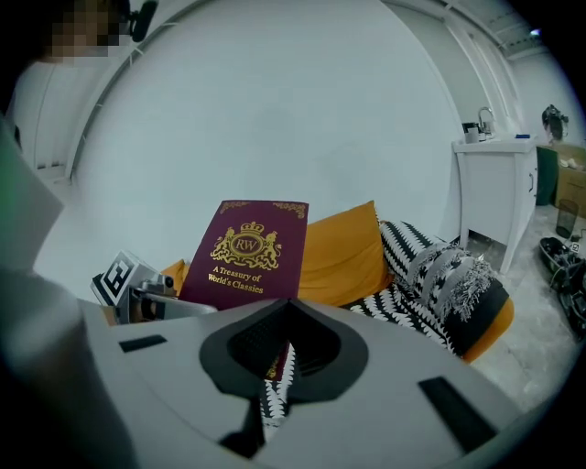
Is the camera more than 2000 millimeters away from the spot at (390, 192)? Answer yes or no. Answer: No
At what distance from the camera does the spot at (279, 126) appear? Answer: 568 millimeters
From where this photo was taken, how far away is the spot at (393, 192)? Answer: 642 millimeters
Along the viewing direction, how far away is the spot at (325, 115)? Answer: 541 millimeters
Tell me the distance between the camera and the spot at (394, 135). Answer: 542 millimeters
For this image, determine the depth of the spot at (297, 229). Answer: 178 millimeters
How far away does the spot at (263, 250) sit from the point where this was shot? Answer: 166 millimeters
